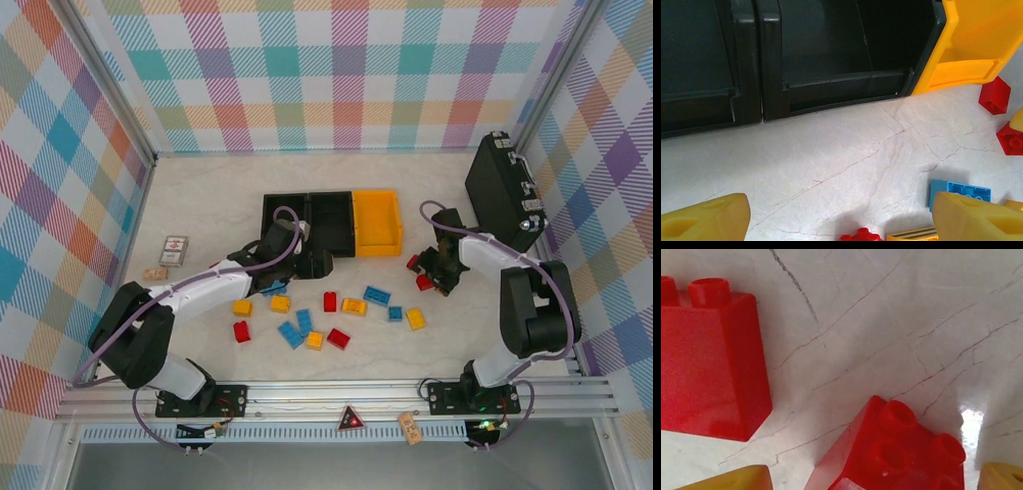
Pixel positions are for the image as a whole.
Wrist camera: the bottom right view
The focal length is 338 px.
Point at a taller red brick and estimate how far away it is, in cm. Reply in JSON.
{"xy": [688, 364], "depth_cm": 8.5}
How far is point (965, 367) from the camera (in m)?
0.09
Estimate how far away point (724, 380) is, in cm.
8.5
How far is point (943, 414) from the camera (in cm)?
9.4
